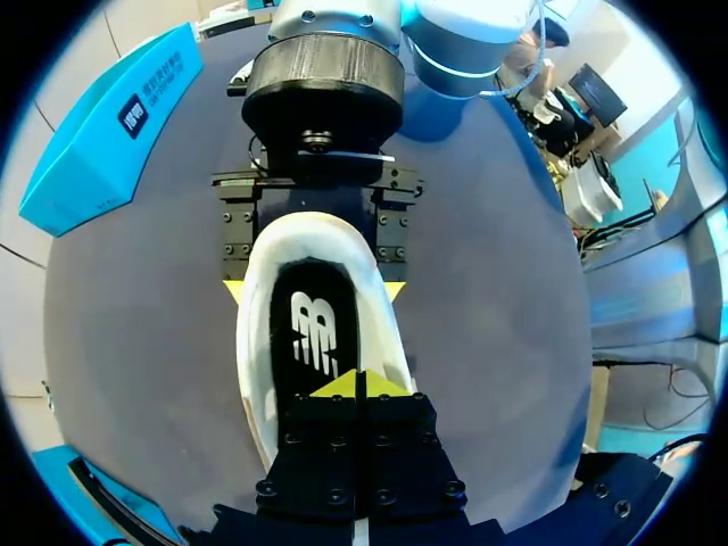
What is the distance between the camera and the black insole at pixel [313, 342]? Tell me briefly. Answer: I'd estimate 15.3 centimetres.
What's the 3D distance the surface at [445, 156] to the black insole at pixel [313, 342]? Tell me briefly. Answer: About 26.0 centimetres apart.
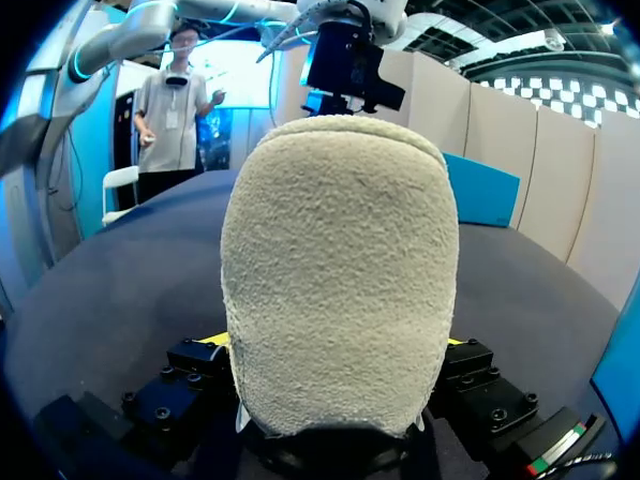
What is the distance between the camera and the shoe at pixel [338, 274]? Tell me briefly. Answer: I'd estimate 5.2 centimetres.
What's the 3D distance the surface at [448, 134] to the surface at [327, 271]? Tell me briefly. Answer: About 230.3 centimetres apart.
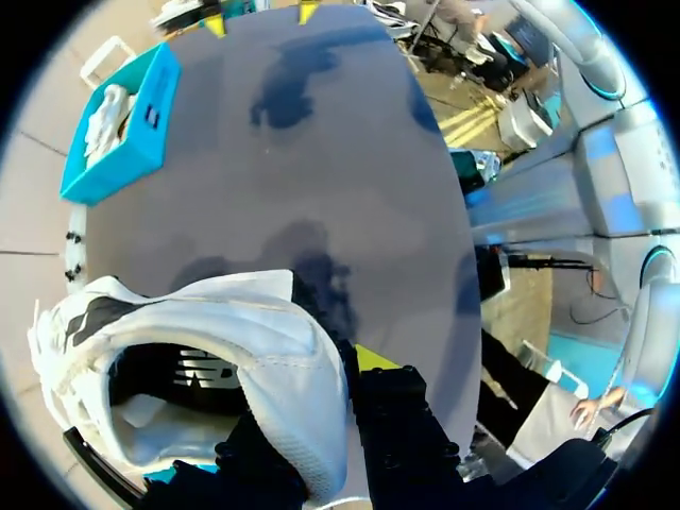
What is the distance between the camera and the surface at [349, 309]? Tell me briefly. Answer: I'd estimate 39.8 centimetres.
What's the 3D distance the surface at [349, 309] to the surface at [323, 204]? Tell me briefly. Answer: About 19.5 centimetres apart.
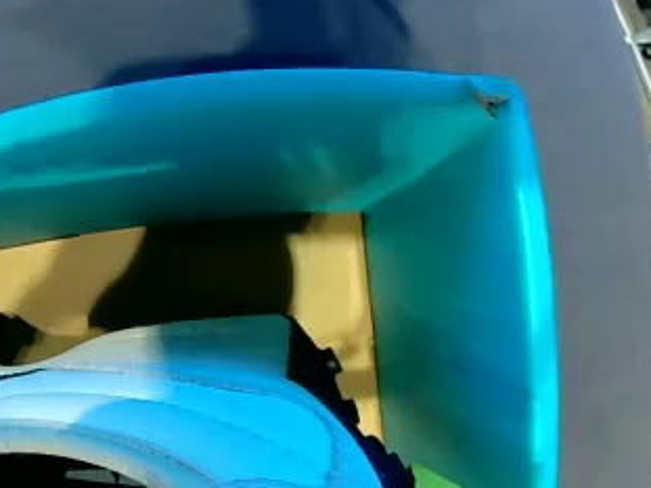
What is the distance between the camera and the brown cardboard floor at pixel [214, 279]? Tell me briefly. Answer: I'd estimate 21.3 centimetres.
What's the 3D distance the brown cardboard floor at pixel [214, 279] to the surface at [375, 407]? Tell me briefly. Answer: About 10.6 centimetres apart.
